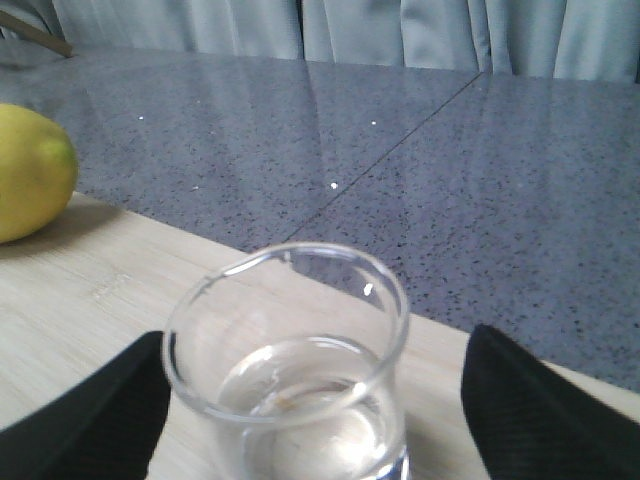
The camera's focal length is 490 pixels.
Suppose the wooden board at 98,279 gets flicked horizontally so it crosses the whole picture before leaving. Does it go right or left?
right
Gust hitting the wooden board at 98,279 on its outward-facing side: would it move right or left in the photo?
right
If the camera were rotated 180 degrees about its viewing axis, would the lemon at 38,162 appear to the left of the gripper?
no
